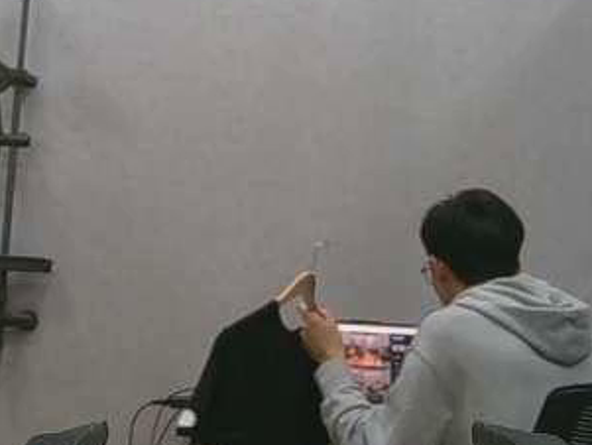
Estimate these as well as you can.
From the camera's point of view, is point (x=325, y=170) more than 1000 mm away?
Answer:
yep
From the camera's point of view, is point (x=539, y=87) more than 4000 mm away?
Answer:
nope
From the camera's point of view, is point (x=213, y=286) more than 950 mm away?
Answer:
yep
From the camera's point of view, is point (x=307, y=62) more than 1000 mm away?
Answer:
yep
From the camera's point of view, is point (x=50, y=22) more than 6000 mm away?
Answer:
nope
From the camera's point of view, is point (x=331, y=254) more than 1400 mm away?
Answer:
yep
